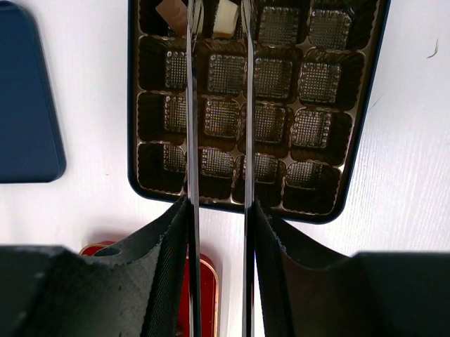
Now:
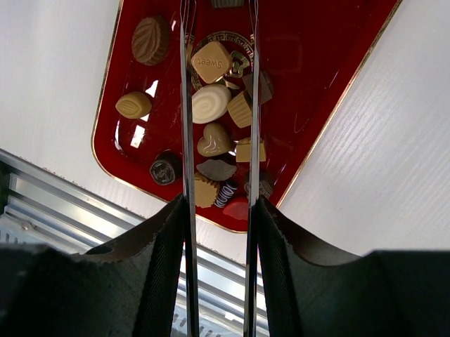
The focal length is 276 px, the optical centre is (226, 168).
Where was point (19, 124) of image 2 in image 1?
out of view
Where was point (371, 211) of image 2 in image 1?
out of view
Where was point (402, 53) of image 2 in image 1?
[241, 296]
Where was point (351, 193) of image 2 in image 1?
out of view
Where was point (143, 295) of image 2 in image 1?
on the gripper
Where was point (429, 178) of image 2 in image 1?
out of view
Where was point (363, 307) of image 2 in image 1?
on the gripper
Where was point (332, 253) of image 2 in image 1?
on the gripper
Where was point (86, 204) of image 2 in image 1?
out of view
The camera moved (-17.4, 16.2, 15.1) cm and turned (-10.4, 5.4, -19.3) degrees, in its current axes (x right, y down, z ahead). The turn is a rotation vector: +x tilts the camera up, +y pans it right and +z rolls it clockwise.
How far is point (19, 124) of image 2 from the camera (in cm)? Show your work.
Same point in image 1: out of view, so can't triangulate
Depth by eye ≈ 26.2 cm
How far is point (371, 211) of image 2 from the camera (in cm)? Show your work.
Same point in image 1: out of view, so can't triangulate
Depth by eye ≈ 23.4 cm
